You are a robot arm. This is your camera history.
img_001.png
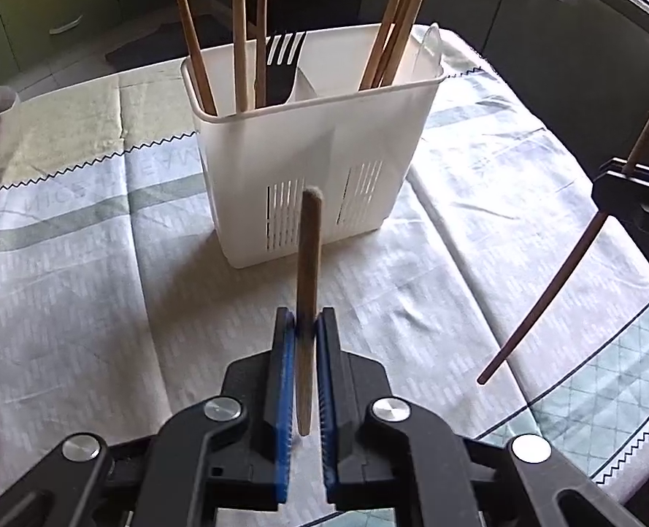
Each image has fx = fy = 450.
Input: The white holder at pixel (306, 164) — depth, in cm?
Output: 25.4 centimetres.
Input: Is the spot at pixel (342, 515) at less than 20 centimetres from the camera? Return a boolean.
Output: False
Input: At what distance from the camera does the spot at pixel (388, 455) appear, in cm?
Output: 7.7 centimetres.
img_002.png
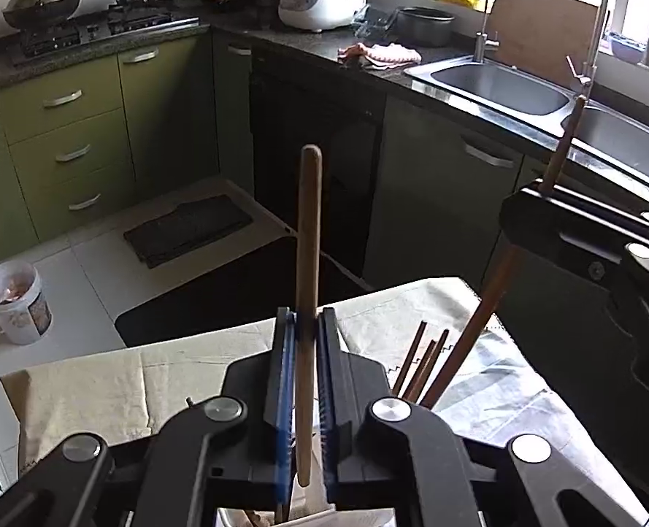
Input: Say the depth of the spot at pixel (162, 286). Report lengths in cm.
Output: 157.0 centimetres.
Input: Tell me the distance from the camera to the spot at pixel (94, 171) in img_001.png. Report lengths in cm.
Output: 36.9 centimetres.
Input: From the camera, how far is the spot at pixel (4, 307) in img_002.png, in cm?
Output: 115.7 centimetres.
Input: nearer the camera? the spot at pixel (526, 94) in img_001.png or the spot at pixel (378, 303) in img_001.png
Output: The spot at pixel (378, 303) in img_001.png.
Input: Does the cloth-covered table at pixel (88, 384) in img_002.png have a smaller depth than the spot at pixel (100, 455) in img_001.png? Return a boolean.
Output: False
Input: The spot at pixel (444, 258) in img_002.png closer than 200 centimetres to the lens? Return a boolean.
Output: True
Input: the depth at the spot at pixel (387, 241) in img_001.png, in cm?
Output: 36.3 centimetres.
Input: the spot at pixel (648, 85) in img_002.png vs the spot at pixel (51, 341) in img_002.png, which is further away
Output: The spot at pixel (51, 341) in img_002.png.
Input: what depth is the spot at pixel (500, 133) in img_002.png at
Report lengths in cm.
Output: 89.5 centimetres.
